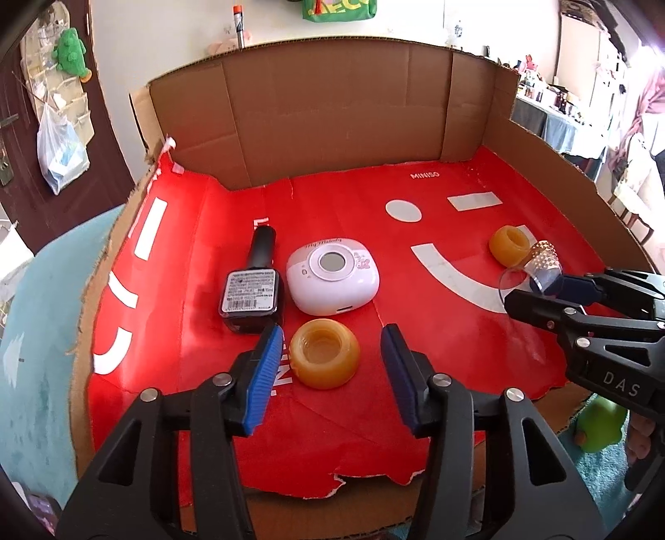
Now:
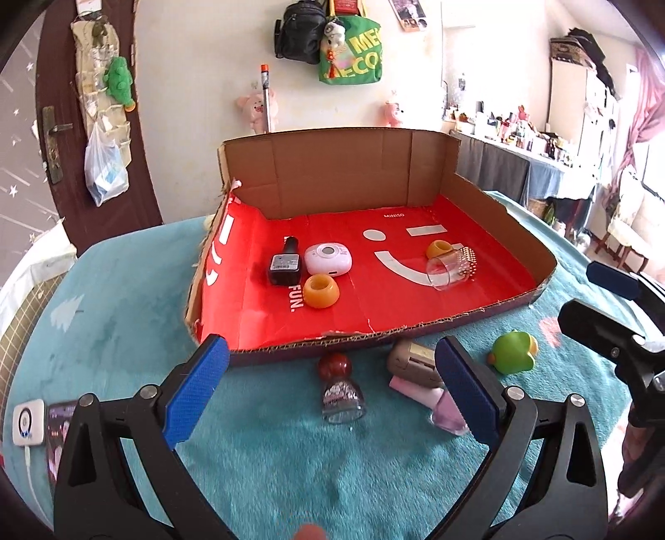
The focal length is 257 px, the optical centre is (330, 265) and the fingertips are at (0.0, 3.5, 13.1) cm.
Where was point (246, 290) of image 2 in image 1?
[184, 352]
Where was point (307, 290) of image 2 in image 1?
[298, 361]
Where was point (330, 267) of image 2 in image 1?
[339, 300]
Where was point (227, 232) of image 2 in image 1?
[152, 234]
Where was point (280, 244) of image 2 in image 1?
[247, 237]
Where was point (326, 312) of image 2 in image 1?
[338, 395]
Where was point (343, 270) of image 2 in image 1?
[365, 299]
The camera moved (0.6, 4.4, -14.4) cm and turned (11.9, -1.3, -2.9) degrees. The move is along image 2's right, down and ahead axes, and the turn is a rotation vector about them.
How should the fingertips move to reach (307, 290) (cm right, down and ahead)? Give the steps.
In image 1: (298, 361)
Lens distortion: small
Without the rotation = (298, 361) rotated by (-11.9, 1.3, 2.9) degrees = (294, 426)
Parallax in y = 426 - 290 = 136 px
Pixels from centre = 426 - 265 = 161 px
Depth = (focal length * move down - pixels from centre * move ahead) / parallax = (257 * 4.4 - 161 * (-14.4)) / 136 = (1130.8 - (-2318.4)) / 136 = 3449.2 / 136 = 25.4 cm
Right of the camera = (x - centre x) * depth / focal length = (307 - 330) * 25.4 / 257 = -2.3 cm
Down from the camera = (y - centre y) * depth / focal length = (290 - 265) * 25.4 / 257 = 2.5 cm
From the fingertips = (right, down, depth) - fingertips = (-2.3, 2.5, 25.4) - (0.0, 3.5, 13.1) = (-2.3, -1.0, 12.3) cm
Between the fingers? no
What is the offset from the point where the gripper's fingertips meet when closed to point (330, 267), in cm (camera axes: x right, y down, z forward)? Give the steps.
In image 1: (339, 300)
Lens distortion: small
Without the rotation = (339, 300) rotated by (-11.9, 1.3, 2.9) degrees = (342, 357)
Parallax in y = 357 - 267 = 90 px
Pixels from centre = 357 - 265 = 92 px
Depth = (focal length * move down - pixels from centre * move ahead) / parallax = (257 * 4.4 - 92 * (-14.4)) / 90 = (1130.8 - (-1324.8)) / 90 = 2455.6 / 90 = 27.3 cm
Right of the camera = (x - centre x) * depth / focal length = (330 - 330) * 27.3 / 257 = 0.0 cm
Down from the camera = (y - centre y) * depth / focal length = (267 - 265) * 27.3 / 257 = 0.2 cm
From the fingertips = (right, down, depth) - fingertips = (0.0, 0.2, 27.3) - (0.0, 3.5, 13.1) = (0.0, -3.3, 14.2) cm
Between the fingers? no
